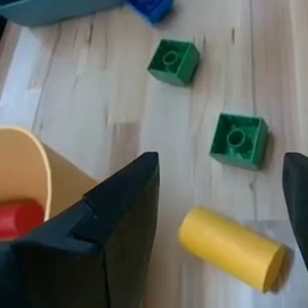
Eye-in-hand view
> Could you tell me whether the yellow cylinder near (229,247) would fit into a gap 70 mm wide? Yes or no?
Yes.
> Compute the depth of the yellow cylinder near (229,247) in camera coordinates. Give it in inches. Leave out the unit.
8.7
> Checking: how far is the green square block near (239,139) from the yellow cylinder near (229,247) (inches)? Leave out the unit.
3.0
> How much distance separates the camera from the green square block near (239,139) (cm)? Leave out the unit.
26.4
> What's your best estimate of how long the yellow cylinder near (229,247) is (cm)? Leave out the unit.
7.3
